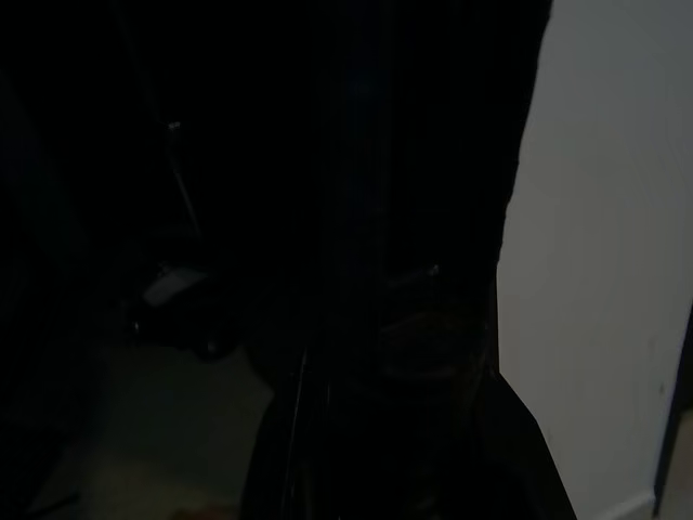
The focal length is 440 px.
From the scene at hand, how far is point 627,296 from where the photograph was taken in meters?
0.512

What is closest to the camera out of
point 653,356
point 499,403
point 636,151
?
point 499,403

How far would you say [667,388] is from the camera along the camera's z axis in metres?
0.621

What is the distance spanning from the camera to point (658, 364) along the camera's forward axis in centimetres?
59.1

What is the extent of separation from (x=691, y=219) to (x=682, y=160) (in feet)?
0.273

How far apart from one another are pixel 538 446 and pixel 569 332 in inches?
19.09

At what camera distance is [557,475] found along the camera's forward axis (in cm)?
7.1

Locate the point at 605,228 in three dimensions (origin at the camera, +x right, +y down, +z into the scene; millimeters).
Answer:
(268, -27, 450)

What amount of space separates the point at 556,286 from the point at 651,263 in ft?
0.449

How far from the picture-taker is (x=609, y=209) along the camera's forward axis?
1.444ft

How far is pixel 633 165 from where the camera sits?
0.425 m

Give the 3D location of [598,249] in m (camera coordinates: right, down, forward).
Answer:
(0.266, -0.005, 0.460)

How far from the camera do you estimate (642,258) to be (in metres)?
0.492

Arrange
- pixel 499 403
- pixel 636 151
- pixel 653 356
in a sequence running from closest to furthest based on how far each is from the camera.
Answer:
pixel 499 403 → pixel 636 151 → pixel 653 356

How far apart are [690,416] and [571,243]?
46.3 centimetres

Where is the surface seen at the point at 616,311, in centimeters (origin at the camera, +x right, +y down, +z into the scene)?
(32.0, 6.8, 51.6)

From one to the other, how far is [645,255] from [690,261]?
0.078m

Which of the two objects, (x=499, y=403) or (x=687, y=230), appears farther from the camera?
(x=687, y=230)

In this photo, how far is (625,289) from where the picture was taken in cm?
50.5

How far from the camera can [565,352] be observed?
0.515m

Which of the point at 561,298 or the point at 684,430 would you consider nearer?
the point at 561,298

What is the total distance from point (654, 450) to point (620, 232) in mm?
441
